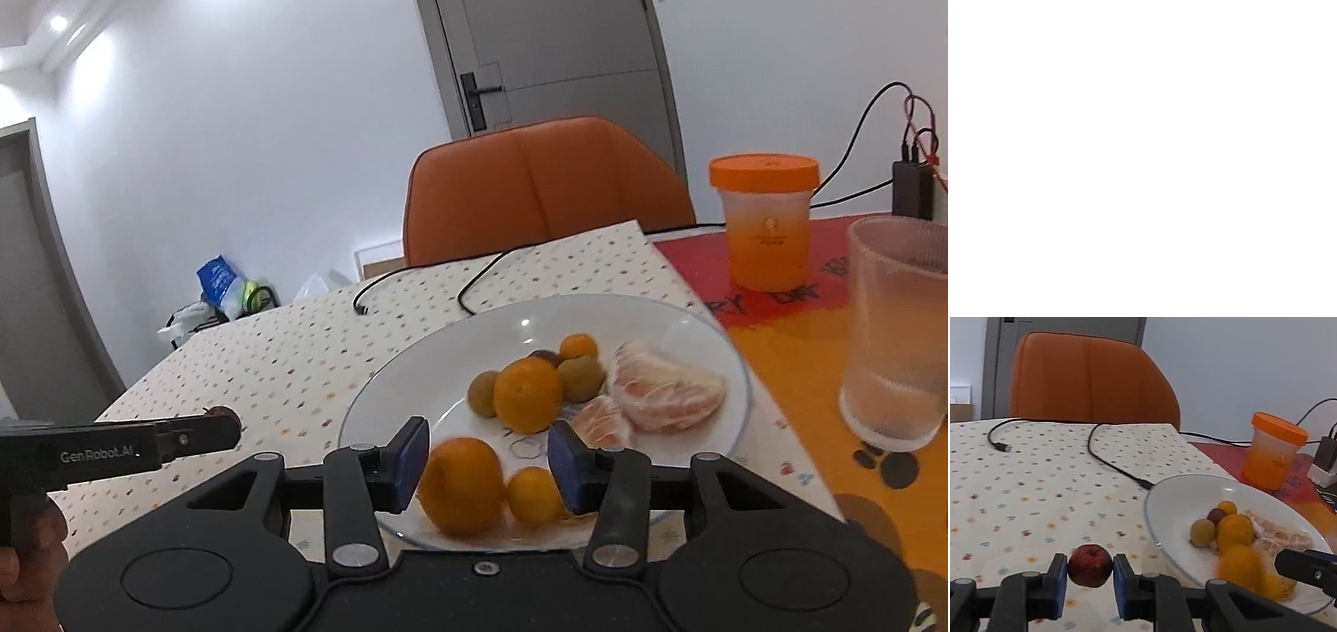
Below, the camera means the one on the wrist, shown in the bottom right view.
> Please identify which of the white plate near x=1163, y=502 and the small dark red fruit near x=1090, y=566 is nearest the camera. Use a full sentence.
Comparing the white plate near x=1163, y=502 and the small dark red fruit near x=1090, y=566, the smaller distance from the camera belongs to the small dark red fruit.
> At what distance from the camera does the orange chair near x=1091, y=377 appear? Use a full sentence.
The orange chair near x=1091, y=377 has a depth from the camera of 0.711 m.
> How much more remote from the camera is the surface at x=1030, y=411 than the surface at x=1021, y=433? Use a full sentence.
The extra depth of the surface at x=1030, y=411 over the surface at x=1021, y=433 is 0.079 m.
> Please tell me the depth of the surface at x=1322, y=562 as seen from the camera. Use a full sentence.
As far as I can tell, the surface at x=1322, y=562 is 0.165 m from the camera.
